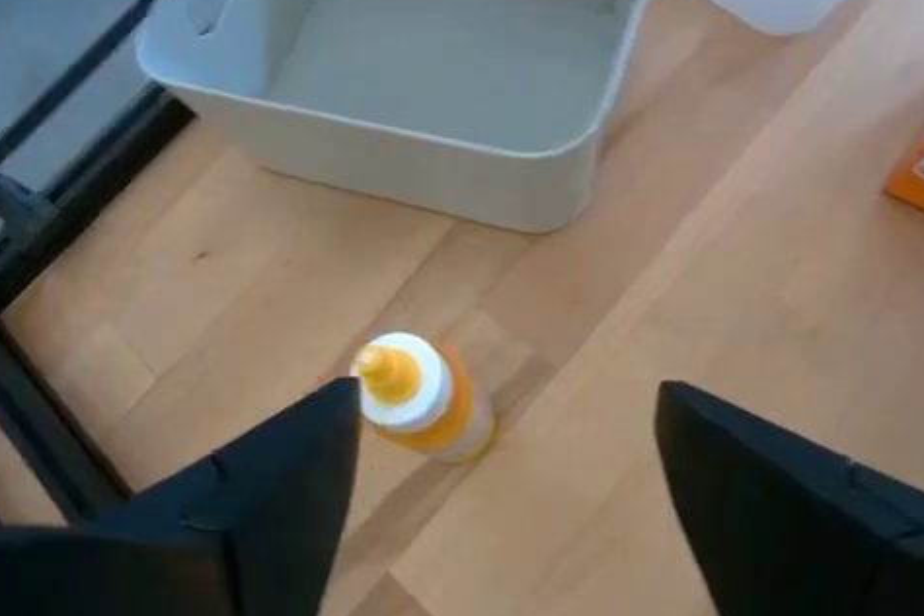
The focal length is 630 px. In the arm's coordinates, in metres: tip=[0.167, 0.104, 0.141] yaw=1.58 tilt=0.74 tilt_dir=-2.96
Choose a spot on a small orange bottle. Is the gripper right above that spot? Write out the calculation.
Small orange bottle: pixel (427, 410)
Spot straight below the gripper: (537, 484)
Gap right in the image: about -0.026 m
Gap up in the image: about 0.012 m
Image right, in the arm's axes = (cos(yaw), sin(yaw)) = (cos(1.58), sin(1.58)) = (-0.009, 1.000)
Image up, in the arm's axes = (-sin(yaw), cos(yaw)) = (-1.000, -0.009)
Move = gap right * image right + gap up * image up = -0.026 * (-0.009, 1.000) + 0.012 * (-1.000, -0.009) = (-0.012, -0.026) m
Target = tip + move = (0.167, 0.104) + (-0.012, -0.026) = (0.155, 0.078) m
Length of the move = sqrt((-0.012)^2 + (-0.026)^2) = 0.029 m
Lined up (within 0.02 m)? 0.029 >= 0.02, so no
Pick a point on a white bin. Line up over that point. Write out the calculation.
White bin: pixel (400, 65)
Spot straight below the gripper: (537, 484)
Gap right in the image: about -0.059 m
Gap up in the image: about 0.210 m
Image right, in the arm's axes = (cos(yaw), sin(yaw)) = (cos(1.58), sin(1.58)) = (-0.009, 1.000)
Image up, in the arm's axes = (-sin(yaw), cos(yaw)) = (-1.000, -0.009)
Move = gap right * image right + gap up * image up = -0.059 * (-0.009, 1.000) + 0.210 * (-1.000, -0.009) = (-0.209, -0.061) m
Target = tip + move = (0.167, 0.104) + (-0.209, -0.061) = (-0.042, 0.043) m
Length of the move = sqrt((-0.209)^2 + (-0.061)^2) = 0.218 m
Lined up to begin with (within 0.02 m)? 0.218 >= 0.02, so no
